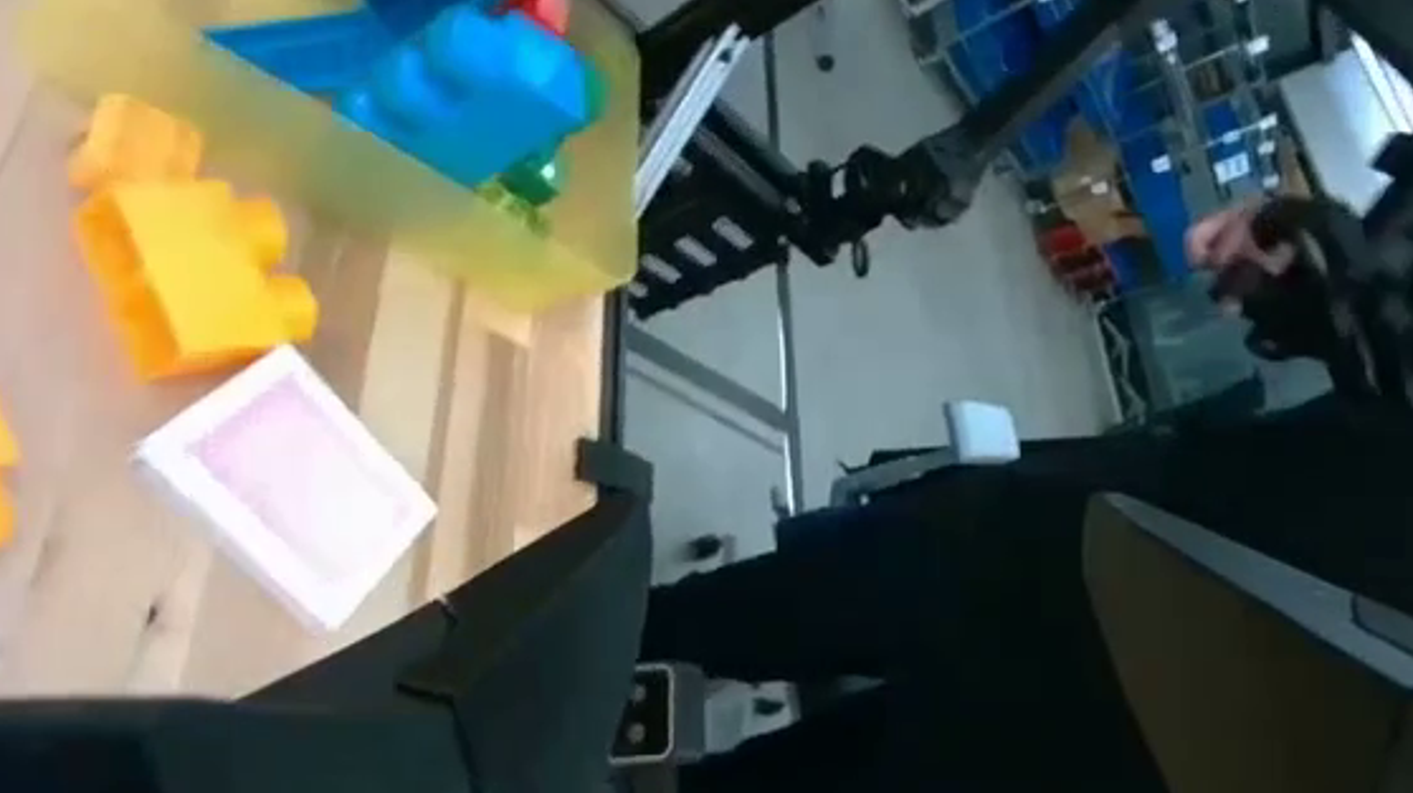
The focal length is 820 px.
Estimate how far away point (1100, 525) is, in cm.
10.2
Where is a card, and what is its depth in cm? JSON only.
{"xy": [267, 457], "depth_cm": 29.9}
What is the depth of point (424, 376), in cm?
38.9
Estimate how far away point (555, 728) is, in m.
0.07
